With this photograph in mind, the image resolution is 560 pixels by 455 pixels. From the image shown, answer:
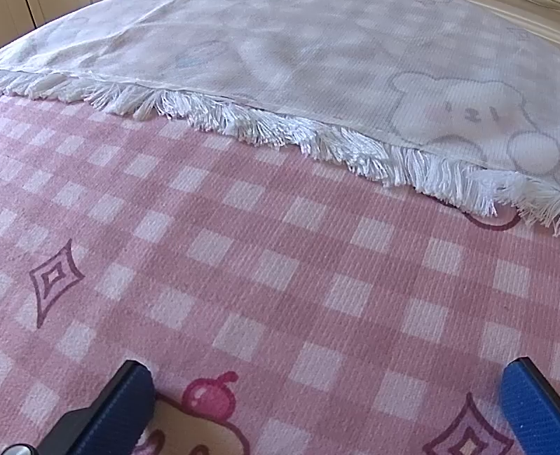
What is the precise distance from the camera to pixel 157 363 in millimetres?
116

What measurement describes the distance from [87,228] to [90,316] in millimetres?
38

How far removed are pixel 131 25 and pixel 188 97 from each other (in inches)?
4.54

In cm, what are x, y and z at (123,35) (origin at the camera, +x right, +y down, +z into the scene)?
(-10.3, -12.3, 24.8)

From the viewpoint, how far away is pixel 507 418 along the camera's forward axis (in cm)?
9.3

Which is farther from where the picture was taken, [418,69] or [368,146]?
[418,69]

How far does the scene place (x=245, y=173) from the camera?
15.9 cm

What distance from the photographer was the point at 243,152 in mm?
166

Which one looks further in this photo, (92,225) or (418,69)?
(418,69)

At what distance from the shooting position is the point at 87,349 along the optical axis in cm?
12.0

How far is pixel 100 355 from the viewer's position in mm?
118

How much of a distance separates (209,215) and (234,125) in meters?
0.047

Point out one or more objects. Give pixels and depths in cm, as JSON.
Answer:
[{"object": "pink checked tablecloth", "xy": [297, 303], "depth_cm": 12.4}, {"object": "white cloth", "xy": [360, 71], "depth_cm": 19.4}]

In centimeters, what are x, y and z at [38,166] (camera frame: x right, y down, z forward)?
(-11.2, -2.9, 17.7)

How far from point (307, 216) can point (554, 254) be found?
0.086 m

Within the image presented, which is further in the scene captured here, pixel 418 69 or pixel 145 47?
pixel 145 47

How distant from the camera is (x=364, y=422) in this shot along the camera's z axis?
10.1 centimetres

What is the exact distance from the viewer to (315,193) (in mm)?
150
